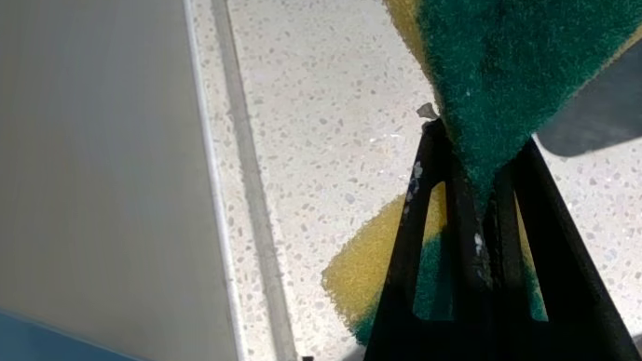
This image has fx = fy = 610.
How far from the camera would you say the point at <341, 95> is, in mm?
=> Around 363mm.
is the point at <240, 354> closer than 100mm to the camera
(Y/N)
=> N.
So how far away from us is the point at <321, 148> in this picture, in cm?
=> Around 34.7cm.
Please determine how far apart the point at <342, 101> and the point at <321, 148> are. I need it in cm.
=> Around 3.4cm.
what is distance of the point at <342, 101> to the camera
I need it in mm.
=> Around 360mm.
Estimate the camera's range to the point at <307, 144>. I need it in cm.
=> Around 34.9cm.
